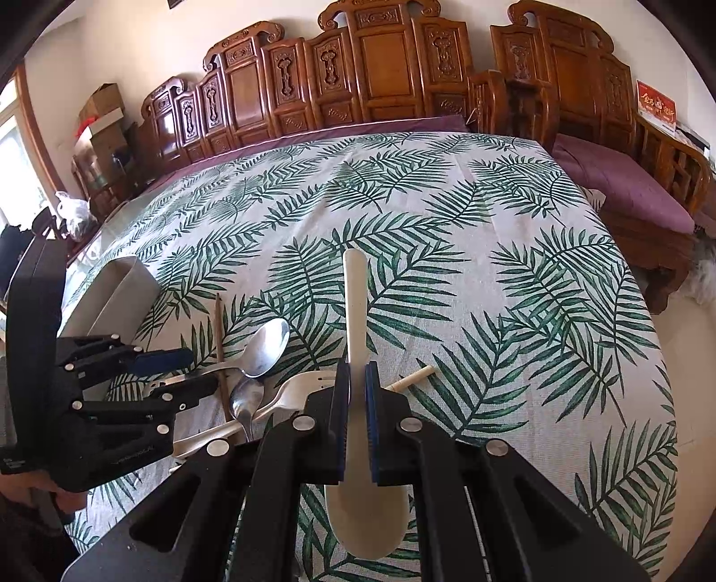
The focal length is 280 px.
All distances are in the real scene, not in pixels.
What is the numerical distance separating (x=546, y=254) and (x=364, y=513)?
0.245 meters

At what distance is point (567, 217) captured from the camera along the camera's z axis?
235 mm

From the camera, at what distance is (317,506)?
121mm

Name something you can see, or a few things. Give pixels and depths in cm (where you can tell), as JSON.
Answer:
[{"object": "holder", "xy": [121, 291], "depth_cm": 21.9}, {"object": "white rice paddle", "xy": [356, 291]}]

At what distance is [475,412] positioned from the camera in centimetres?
14.1

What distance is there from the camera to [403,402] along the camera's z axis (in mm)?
95

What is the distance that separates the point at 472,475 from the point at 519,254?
8.14 inches

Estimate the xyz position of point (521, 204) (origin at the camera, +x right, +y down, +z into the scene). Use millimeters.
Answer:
(188, -112, 259)

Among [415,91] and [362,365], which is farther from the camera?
[415,91]

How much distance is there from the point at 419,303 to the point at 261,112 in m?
1.370

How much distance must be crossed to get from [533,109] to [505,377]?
2.429 feet

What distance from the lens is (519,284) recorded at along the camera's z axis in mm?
192

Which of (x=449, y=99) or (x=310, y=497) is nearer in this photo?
(x=310, y=497)

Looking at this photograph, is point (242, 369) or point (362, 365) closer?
point (362, 365)

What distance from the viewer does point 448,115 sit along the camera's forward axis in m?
0.881

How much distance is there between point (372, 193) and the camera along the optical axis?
318 millimetres

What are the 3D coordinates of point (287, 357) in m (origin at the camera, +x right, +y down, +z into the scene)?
(-0.049, 0.039, 0.190)

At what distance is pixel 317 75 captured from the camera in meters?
0.899
